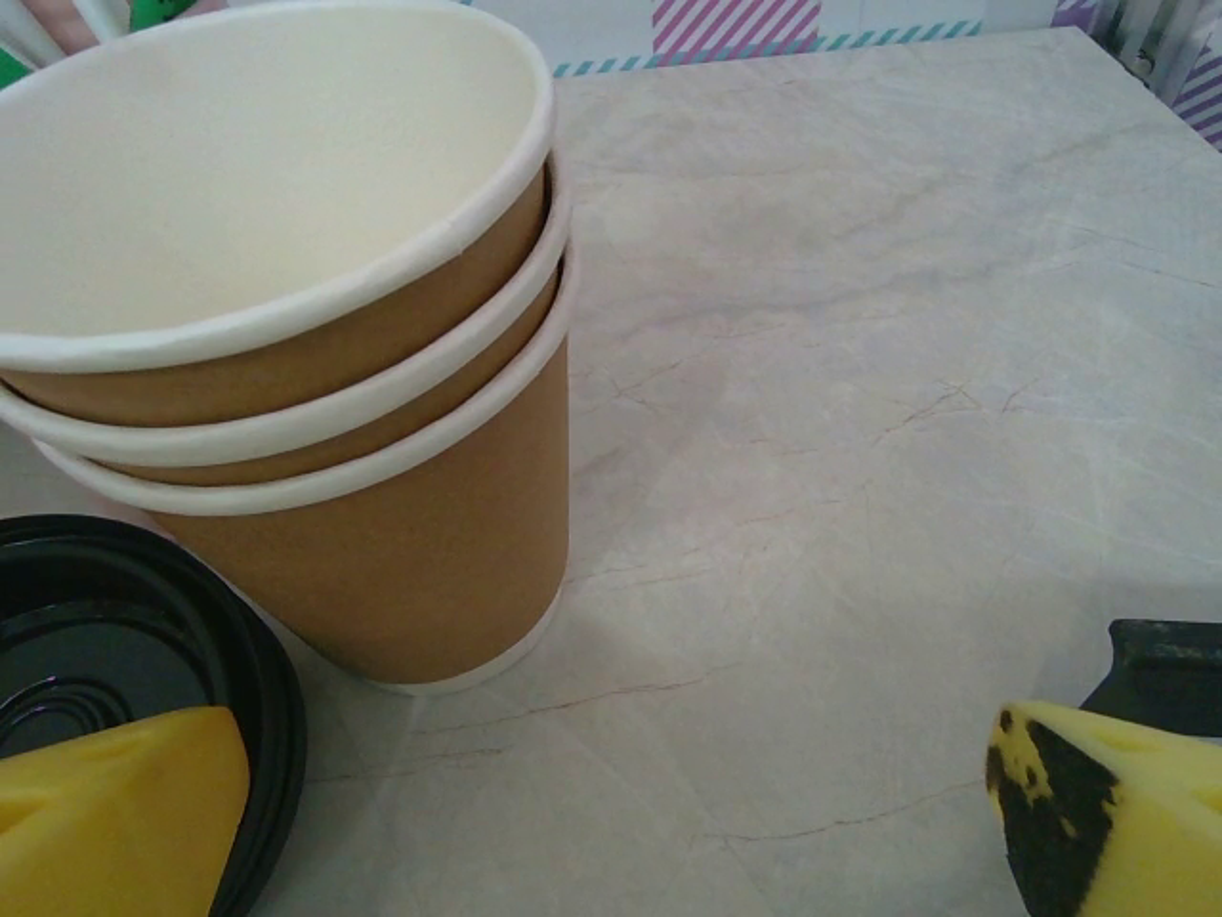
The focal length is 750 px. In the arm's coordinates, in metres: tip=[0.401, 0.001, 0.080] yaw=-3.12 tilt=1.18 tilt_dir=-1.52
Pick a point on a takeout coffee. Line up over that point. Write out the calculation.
Takeout coffee: at (421, 554)
Spot straight below the gripper: (635, 878)
Gap right in the picture: about -0.030 m
Gap up in the picture: about 0.031 m
Picture right, in the arm's axes = (cos(yaw), sin(yaw)) = (cos(-3.12), sin(-3.12)) = (-1.000, -0.022)
Picture up, in the arm's axes = (-sin(yaw), cos(yaw)) = (0.022, -1.000)
Move = gap right * picture right + gap up * picture up = -0.030 * (-1.000, -0.022) + 0.031 * (0.022, -1.000) = (0.031, -0.030) m
Goal = tip + move = (0.401, 0.001) + (0.031, -0.030) = (0.432, -0.029) m
Length of the move = sqrt(0.031^2 + (-0.030)^2) = 0.043 m
Lined up before the move (within 0.02 m)? 0.043 >= 0.02, so no
